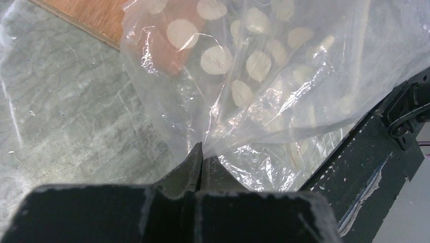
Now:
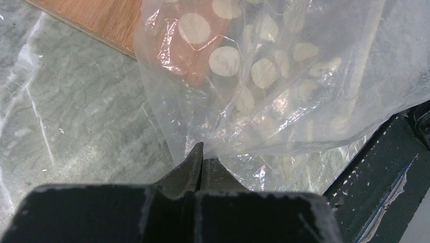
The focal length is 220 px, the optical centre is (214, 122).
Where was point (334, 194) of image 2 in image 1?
[312, 188]
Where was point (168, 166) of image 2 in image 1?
[143, 153]
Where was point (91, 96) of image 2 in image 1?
[65, 80]
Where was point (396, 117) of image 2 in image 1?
[372, 117]
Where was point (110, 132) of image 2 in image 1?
[83, 117]
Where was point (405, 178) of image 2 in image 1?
[380, 175]
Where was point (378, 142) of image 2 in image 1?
[354, 139]
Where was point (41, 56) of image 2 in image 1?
[14, 38]
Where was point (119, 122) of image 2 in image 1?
[93, 107]
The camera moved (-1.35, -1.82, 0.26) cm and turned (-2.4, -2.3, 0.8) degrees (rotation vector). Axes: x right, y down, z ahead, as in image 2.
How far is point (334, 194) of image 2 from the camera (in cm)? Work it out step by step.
In image 1: (312, 188)
Lens distortion: small
Corrected for the turn = (312, 188) rotated by (2.4, 2.3, -0.8) degrees = (322, 178)
Shift in y = 178 - 194 = -16 px
Pixels from centre = 178 - 122 = 56 px
Depth = (focal length * move down - pixels from centre * move ahead) / shift = (220 * (-1.82) - 56 * 0.26) / (-16) = (-400.4 - 14.56) / (-16) = -414.96 / (-16) = 25.9 cm
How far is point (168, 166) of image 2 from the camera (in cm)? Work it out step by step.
In image 1: (143, 153)
Lens distortion: small
Corrected for the turn = (143, 153) rotated by (2.4, 2.3, -0.8) degrees = (153, 144)
Shift in y = 144 - 166 = -22 px
Pixels from centre = 144 - 122 = 22 px
Depth = (focal length * move down - pixels from centre * move ahead) / shift = (220 * (-1.82) - 22 * 0.26) / (-22) = (-400.4 - 5.72) / (-22) = -406.12 / (-22) = 18.5 cm
